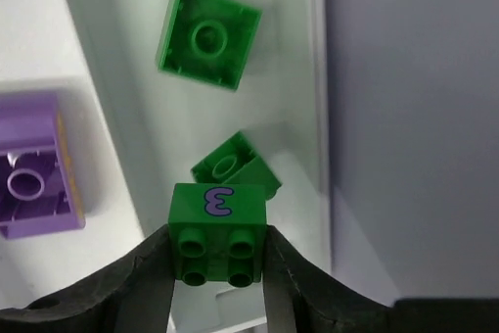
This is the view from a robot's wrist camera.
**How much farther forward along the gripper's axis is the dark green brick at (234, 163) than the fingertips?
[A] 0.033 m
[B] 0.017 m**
[A]

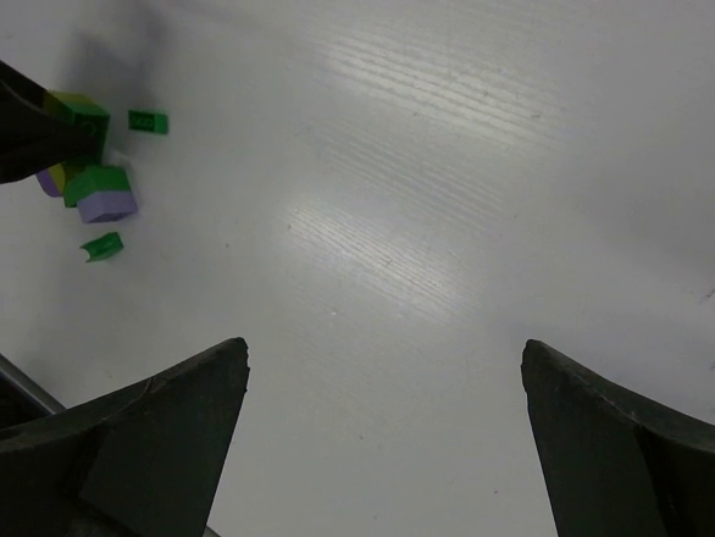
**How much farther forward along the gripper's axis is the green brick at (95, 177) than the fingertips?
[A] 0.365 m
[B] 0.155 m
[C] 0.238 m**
[C]

